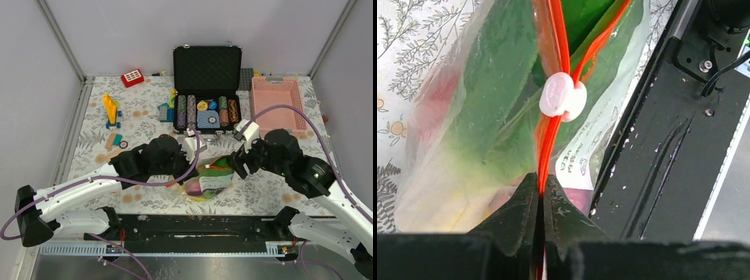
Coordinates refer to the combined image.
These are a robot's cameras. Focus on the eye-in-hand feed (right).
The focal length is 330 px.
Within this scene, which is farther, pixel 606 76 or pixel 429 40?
pixel 429 40

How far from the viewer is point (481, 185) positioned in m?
0.163

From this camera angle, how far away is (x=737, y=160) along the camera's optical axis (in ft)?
1.299

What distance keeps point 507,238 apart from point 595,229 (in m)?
0.022

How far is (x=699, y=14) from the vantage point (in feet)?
1.280

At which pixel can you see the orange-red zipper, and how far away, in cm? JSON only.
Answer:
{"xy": [548, 26], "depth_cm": 11.6}

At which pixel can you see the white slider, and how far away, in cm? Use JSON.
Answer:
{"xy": [561, 95], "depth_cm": 11.6}

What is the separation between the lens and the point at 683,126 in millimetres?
381

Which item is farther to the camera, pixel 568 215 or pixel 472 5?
pixel 472 5

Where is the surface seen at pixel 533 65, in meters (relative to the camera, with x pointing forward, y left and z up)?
(0.126, 0.012, 0.028)

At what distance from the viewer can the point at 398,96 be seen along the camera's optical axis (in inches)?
12.16

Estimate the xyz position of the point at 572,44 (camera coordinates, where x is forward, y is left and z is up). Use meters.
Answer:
(0.125, -0.003, 0.036)

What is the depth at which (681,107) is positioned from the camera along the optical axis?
0.382m

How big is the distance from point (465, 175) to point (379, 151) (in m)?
0.184

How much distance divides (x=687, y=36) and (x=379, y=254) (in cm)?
41.0

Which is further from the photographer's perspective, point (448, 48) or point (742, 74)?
point (742, 74)

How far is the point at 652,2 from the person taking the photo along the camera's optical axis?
1.272 ft

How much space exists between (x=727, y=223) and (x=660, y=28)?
0.783 ft

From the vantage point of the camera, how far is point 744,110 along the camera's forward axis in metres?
0.403
